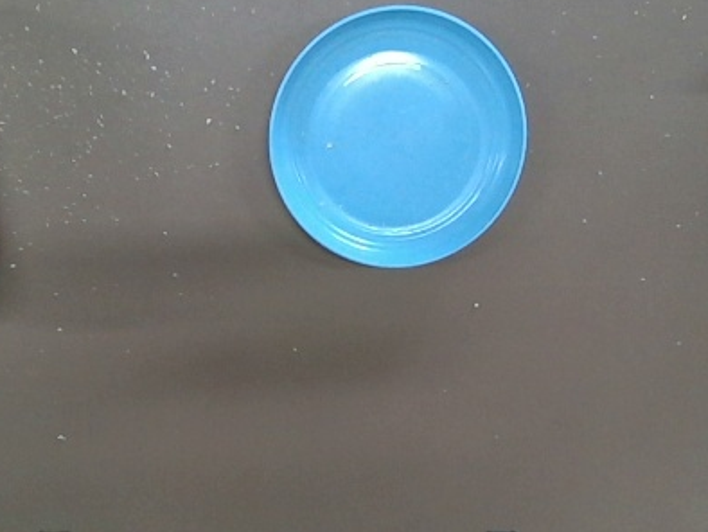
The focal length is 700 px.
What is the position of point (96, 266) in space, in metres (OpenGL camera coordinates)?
(-0.212, -0.001, -0.562)

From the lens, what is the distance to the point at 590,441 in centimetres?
65.1

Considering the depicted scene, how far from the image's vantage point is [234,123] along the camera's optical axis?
54.4 cm

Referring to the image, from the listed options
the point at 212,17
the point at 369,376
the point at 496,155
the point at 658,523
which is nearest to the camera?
the point at 212,17

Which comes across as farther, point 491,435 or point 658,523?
point 658,523

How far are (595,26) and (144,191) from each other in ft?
1.237

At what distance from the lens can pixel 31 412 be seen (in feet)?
1.934

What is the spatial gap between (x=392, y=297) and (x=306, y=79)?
19.3cm

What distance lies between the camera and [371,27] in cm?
52.1

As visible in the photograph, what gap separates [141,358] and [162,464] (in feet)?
0.342

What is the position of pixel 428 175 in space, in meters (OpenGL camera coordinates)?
(0.059, 0.072, -0.562)

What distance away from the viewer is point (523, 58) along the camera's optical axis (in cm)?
55.4

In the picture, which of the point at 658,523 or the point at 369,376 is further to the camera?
the point at 658,523

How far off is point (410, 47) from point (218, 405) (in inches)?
13.30

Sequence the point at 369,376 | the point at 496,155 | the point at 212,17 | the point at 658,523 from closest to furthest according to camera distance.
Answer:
the point at 212,17, the point at 496,155, the point at 369,376, the point at 658,523

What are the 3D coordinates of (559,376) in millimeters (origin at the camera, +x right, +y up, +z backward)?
(184, -100, -630)

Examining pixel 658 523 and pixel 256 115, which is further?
pixel 658 523

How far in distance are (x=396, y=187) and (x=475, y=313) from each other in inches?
5.23

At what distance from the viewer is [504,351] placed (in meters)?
0.618

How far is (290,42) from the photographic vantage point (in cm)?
53.2

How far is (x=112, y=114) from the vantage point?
53.2cm

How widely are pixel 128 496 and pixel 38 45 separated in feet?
1.285

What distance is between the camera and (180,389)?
597mm
